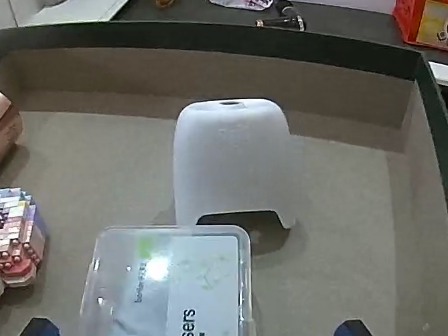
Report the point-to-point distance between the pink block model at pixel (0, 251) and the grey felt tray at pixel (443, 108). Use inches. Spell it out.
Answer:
eight inches
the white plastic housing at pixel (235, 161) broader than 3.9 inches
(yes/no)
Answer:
no
